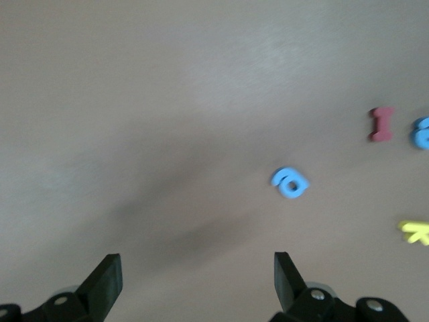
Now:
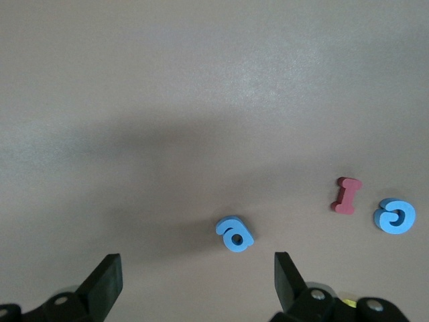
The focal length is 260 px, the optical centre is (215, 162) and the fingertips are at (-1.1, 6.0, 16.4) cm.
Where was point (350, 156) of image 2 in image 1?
[377, 87]
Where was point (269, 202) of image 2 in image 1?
[314, 146]
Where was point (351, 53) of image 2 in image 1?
out of view
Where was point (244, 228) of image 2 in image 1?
[298, 173]
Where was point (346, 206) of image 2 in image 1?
[384, 133]
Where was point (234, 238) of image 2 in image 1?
[289, 185]
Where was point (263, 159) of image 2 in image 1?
[300, 109]
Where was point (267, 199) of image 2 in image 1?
[312, 143]
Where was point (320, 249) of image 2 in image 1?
[368, 179]
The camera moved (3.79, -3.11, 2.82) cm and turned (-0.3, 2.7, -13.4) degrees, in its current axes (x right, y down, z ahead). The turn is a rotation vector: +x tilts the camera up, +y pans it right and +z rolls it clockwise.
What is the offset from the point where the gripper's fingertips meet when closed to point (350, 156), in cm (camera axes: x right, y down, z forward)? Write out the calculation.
Same point in image 1: (377, 87)
Lens distortion: small
Without the rotation = (377, 87) rotated by (0.3, -2.7, 13.4) degrees = (373, 125)
Shift in y = 125 - 156 = -31 px
Pixels from centre = 125 - 162 = -37 px
Depth = (focal length * move down - pixels from centre * move ahead) / shift = (260 * (-3.11) - (-37) * 2.82) / (-31) = (-808.6 - (-104.34)) / (-31) = -704.26 / (-31) = 22.7 cm
Right of the camera = (x - centre x) * depth / focal length = (350 - 215) * 22.7 / 260 = 11.8 cm
Down from the camera = (y - centre y) * depth / focal length = (156 - 162) * 22.7 / 260 = -0.5 cm
Offset = (right, down, depth) - fingertips = (11.8, -0.5, 22.7) - (-1.1, 6.0, 16.4) = (12.9, -6.5, 6.3) cm
Between the fingers? no
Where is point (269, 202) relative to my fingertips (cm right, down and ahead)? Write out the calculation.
Same point in image 1: (314, 146)
Lens distortion: small
Without the rotation = (314, 146) rotated by (0.3, -2.7, 13.4) degrees = (301, 167)
Shift in y = 167 - 202 = -35 px
Pixels from centre = 167 - 162 = 5 px
Depth = (focal length * move down - pixels from centre * move ahead) / shift = (260 * (-3.11) - 5 * 2.82) / (-35) = (-808.6 - 14.1) / (-35) = -822.7 / (-35) = 23.5 cm
Right of the camera = (x - centre x) * depth / focal length = (269 - 215) * 23.5 / 260 = 4.9 cm
Down from the camera = (y - centre y) * depth / focal length = (202 - 162) * 23.5 / 260 = 3.6 cm
Offset = (right, down, depth) - fingertips = (4.9, 3.6, 23.5) - (-1.1, 6.0, 16.4) = (6.0, -2.4, 7.1) cm
Between the fingers? no
